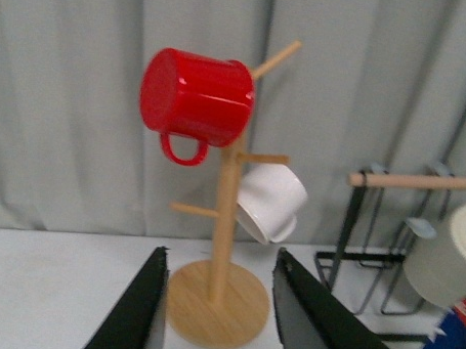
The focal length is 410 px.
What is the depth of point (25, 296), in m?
0.496
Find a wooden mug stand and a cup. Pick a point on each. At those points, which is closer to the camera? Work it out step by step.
Wooden mug stand: at (218, 304), depth ≈ 47.1 cm
Cup: at (198, 97), depth ≈ 30.3 cm
Depths: 30.3 < 47.1
Closer to the camera: cup
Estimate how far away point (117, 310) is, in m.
0.076
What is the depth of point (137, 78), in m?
0.436
